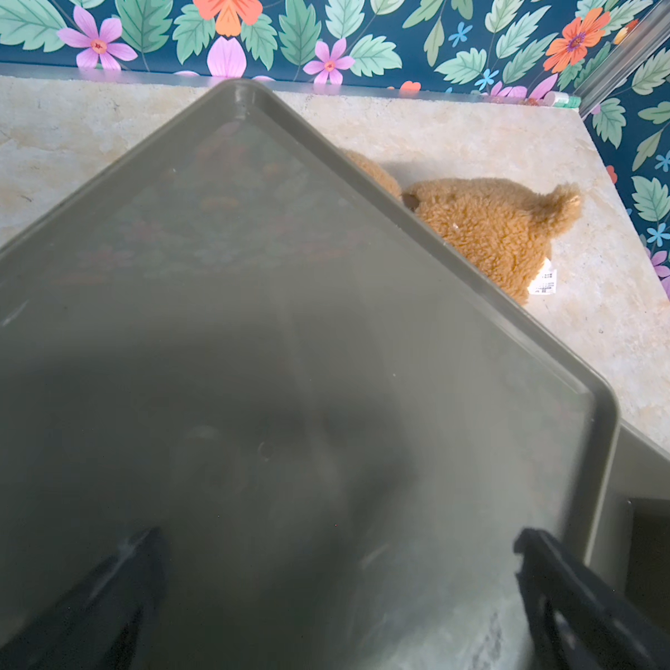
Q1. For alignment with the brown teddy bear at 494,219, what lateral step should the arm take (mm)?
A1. 109 mm right

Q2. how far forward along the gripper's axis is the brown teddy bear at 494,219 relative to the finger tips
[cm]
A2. 22.5 cm

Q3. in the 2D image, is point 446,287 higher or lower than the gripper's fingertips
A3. higher

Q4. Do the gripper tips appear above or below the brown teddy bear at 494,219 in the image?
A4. below

